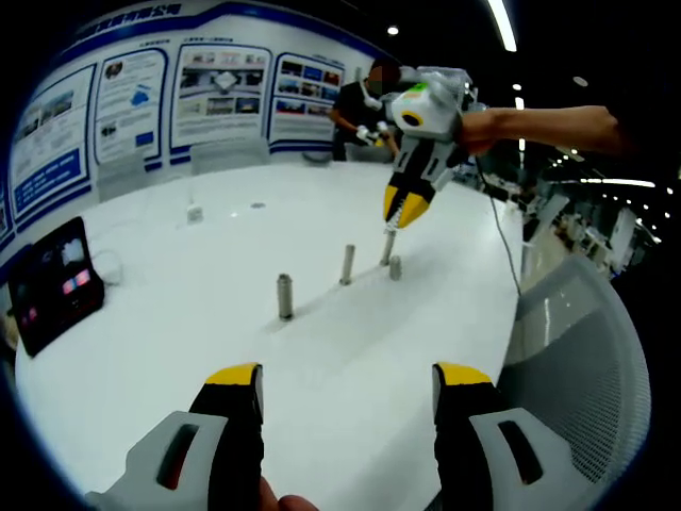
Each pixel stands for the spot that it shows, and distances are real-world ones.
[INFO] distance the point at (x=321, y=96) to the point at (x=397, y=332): 273.7 centimetres.
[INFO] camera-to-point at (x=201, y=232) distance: 38.5 centimetres.
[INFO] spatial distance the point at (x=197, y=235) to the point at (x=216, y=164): 72.6 centimetres.
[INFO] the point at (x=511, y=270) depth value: 42.3 centimetres.
